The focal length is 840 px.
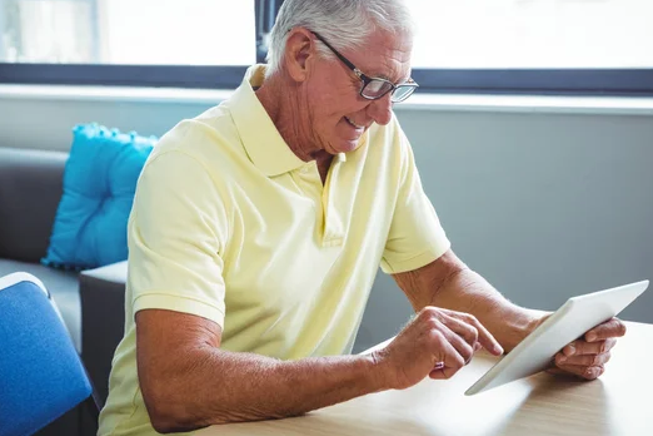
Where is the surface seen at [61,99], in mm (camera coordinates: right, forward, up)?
(-1050, 3338, 469)

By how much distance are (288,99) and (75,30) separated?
2.52m

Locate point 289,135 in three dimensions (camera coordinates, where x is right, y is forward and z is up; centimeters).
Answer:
(-6, 141, 14)

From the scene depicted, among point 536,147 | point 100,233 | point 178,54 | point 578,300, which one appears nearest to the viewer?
point 578,300

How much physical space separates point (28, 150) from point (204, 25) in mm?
830

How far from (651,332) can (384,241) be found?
1.63 feet

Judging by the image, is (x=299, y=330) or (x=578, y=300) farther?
(x=299, y=330)

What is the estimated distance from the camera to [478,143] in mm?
2418

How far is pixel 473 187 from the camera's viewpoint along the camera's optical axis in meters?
2.43

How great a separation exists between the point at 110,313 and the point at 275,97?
43.9 inches

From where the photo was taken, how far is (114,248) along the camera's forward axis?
2754 mm

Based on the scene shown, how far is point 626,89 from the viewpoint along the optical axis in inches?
95.1

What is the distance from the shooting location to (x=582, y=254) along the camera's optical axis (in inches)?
90.3

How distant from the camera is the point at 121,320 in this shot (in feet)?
7.46

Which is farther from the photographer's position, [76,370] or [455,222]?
[455,222]

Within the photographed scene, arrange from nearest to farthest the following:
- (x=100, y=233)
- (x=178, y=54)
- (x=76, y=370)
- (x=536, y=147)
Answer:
(x=76, y=370), (x=536, y=147), (x=100, y=233), (x=178, y=54)

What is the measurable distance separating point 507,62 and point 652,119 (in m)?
0.56

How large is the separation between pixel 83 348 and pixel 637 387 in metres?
1.64

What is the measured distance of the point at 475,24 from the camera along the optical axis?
8.62 ft

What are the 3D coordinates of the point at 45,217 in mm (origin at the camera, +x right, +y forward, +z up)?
(-1019, 3056, 2)

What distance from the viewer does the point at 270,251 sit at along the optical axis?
1.34 metres

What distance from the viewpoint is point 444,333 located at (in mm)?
1089

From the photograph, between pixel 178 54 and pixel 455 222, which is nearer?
pixel 455 222
